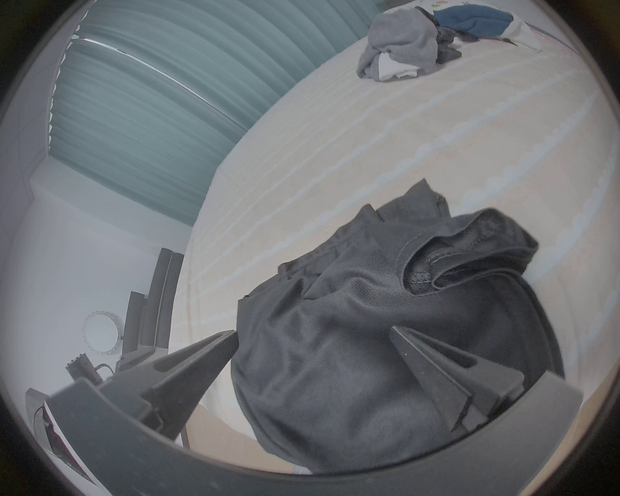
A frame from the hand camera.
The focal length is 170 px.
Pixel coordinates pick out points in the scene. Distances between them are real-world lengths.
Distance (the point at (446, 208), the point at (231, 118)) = 65.5 in
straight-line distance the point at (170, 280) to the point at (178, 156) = 56.6 in
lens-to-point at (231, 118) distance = 44.1 in
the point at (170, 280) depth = 66.4 in
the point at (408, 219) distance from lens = 5.0 in
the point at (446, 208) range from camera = 4.6 in
